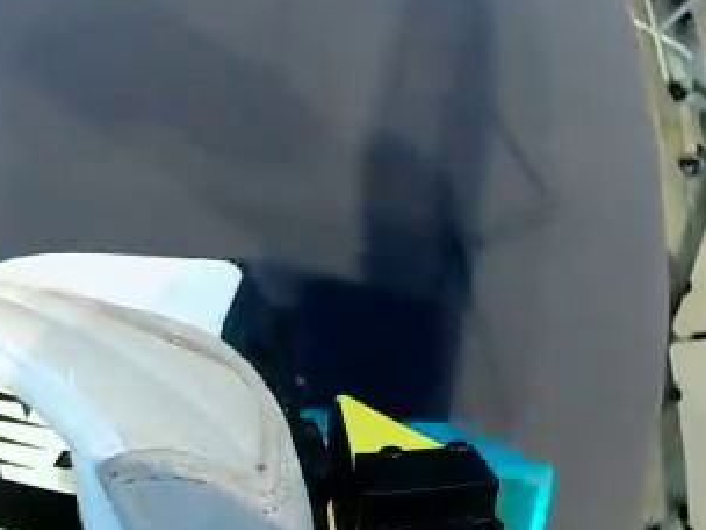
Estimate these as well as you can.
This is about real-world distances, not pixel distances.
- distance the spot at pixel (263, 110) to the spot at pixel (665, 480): 155.4cm
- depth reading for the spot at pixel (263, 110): 36.1cm
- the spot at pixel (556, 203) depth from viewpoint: 40.1cm
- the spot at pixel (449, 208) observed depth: 37.9cm
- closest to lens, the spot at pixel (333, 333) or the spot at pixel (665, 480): The spot at pixel (333, 333)
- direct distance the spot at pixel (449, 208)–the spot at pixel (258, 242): 14.9cm
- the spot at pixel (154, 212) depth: 33.3cm
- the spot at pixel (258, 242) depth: 34.5cm
